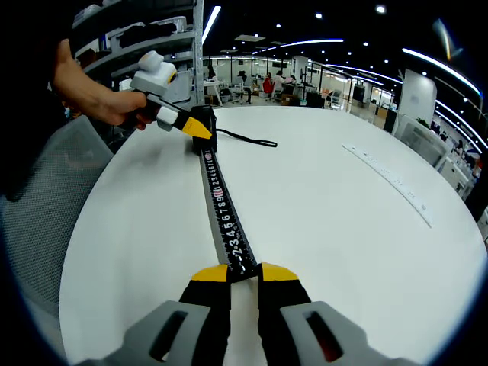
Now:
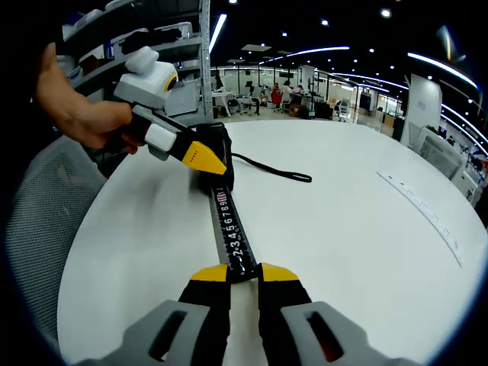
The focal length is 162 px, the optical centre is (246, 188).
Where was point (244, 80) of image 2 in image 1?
[236, 70]
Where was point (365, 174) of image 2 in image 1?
[329, 146]
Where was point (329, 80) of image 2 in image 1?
[323, 71]
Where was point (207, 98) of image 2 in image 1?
[199, 87]
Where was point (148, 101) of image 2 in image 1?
[157, 90]
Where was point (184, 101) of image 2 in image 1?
[178, 91]
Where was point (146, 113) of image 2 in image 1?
[157, 100]
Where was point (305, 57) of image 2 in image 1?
[299, 48]
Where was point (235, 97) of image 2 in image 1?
[227, 87]
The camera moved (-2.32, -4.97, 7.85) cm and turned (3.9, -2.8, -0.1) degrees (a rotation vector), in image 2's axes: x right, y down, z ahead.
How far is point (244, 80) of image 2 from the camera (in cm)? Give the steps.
In image 1: (236, 70)
Lens distortion: too large to triangulate
Depth by eye ~ 512.8 cm
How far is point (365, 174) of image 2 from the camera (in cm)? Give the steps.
In image 1: (329, 146)
Lens distortion: too large to triangulate
Depth by eye ~ 25.9 cm
